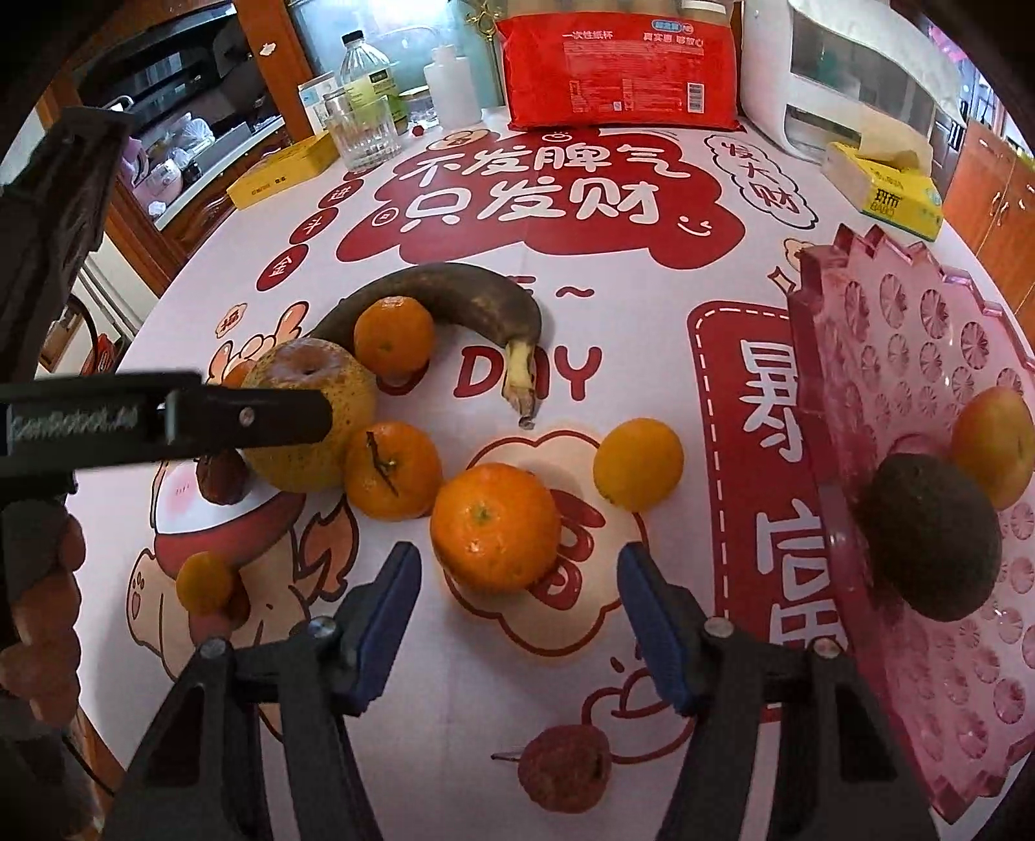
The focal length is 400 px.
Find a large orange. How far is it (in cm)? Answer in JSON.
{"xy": [494, 528], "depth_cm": 12.1}
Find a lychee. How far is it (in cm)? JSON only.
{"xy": [563, 765], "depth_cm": 9.2}
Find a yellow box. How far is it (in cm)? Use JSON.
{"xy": [284, 167], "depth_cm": 38.9}
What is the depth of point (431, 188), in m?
0.305
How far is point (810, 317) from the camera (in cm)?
9.7
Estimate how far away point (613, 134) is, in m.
0.327
